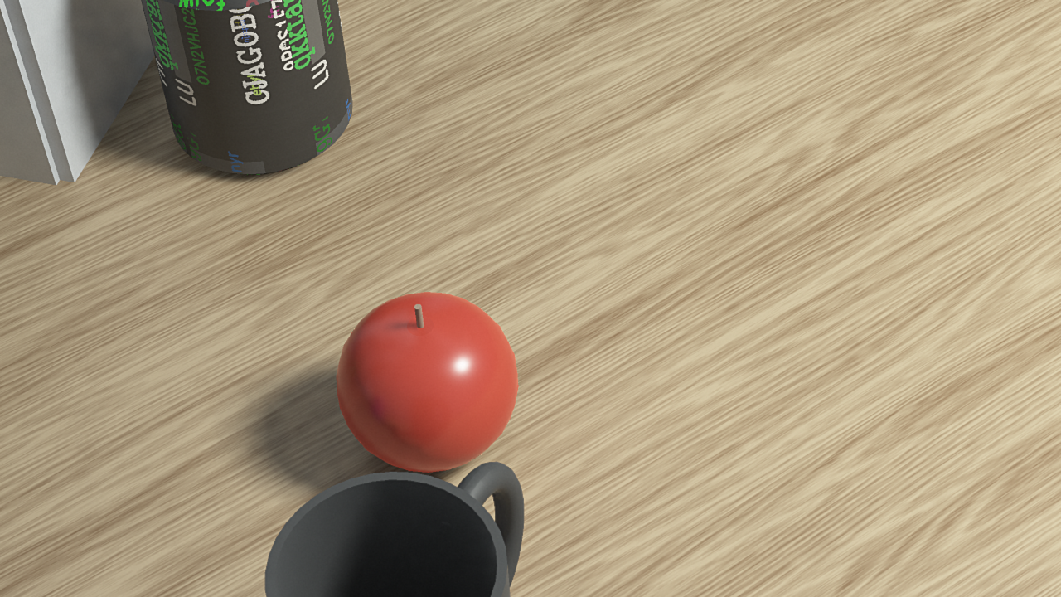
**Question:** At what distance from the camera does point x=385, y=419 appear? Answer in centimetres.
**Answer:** 66.6 cm

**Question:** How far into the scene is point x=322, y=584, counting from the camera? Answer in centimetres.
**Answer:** 58.7 cm

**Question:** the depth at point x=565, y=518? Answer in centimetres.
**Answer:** 68.7 cm

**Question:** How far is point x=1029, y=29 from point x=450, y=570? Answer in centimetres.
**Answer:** 43.0 cm

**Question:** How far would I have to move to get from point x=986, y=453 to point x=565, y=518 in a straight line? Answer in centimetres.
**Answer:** 16.1 cm

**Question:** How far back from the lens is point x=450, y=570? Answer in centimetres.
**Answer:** 59.5 cm

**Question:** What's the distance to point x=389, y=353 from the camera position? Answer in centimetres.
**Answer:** 66.6 cm

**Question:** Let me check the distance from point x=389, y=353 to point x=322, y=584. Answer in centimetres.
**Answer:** 10.7 cm

